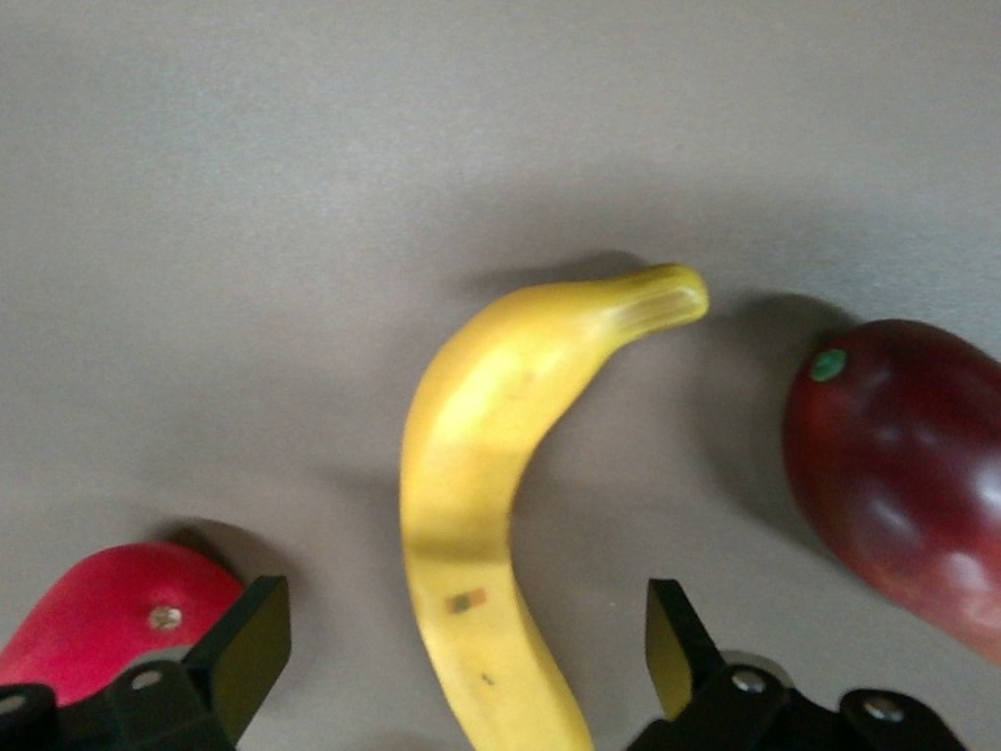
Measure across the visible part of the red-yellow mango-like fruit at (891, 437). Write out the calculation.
Physical size ≈ 7.2 cm
Edge pixels: (891, 321), (891, 600)
Size in the image = 600 - 321 = 279 px
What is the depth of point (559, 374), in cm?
16.2
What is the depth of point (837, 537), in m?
0.157
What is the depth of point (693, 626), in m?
0.125
